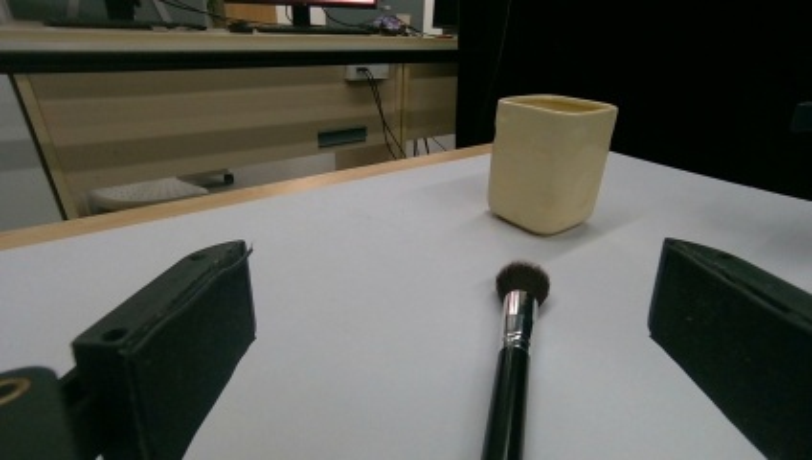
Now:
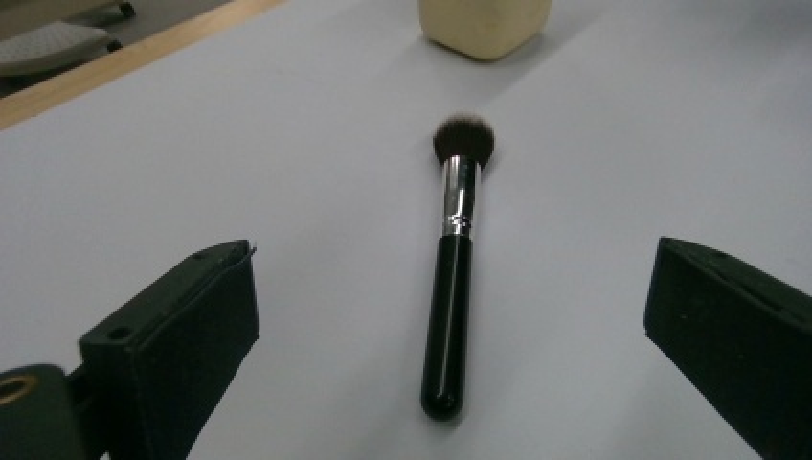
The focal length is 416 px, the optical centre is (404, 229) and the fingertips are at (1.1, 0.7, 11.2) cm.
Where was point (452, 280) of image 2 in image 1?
[512, 382]
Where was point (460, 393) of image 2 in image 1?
out of view
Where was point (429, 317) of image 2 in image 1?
[488, 412]
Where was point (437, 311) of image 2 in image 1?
[497, 406]
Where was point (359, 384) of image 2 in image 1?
out of view
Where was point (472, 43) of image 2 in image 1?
[530, 218]
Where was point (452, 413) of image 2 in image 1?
out of view
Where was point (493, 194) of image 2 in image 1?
[547, 330]
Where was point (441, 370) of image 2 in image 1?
[500, 458]
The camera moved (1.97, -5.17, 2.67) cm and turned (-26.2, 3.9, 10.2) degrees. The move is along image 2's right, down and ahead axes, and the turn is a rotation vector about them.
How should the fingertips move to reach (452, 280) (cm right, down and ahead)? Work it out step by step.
Match in image 1: (512, 382)
Lens distortion: small
Without the rotation = (512, 382) rotated by (26.2, -3.9, -10.2) degrees = (485, 168)
Disparity in y = 168 − 280 = -112 px
Pixels from centre = 168 − 229 = -61 px
Depth = (focal length × move down − pixels from centre × move ahead) ÷ disparity = (416 × (-5.17) − (-61) × 2.67) ÷ (-112) = (-2150.72 − (-162.87)) ÷ (-112) = -1987.85 ÷ (-112) = 17.7 cm
Right of the camera = (x − centre x) × depth ÷ focal length = (452 − 404) × 17.7 ÷ 416 = 2.0 cm
Down from the camera = (y − centre y) × depth ÷ focal length = (280 − 229) × 17.7 ÷ 416 = 2.2 cm
Offset = (right, down, depth) − fingertips = (2.0, 2.2, 17.7) − (1.1, 0.7, 11.2) = (0.9, 1.5, 6.5) cm
Between the fingers? no
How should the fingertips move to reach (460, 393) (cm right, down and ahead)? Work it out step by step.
Match in image 1: out of view, so can't triangulate
Estimated depth ≈ 15.5 cm
Right of the camera = (x − centre x) × depth ÷ focal length = (460 − 404) × 15.5 ÷ 416 = 2.1 cm
Down from the camera = (y − centre y) × depth ÷ focal length = (393 − 229) × 15.5 ÷ 416 = 6.1 cm
Offset = (right, down, depth) − fingertips = (2.1, 6.1, 15.5) − (1.1, 0.7, 11.2) = (1.0, 5.4, 4.3) cm
Between the fingers? no
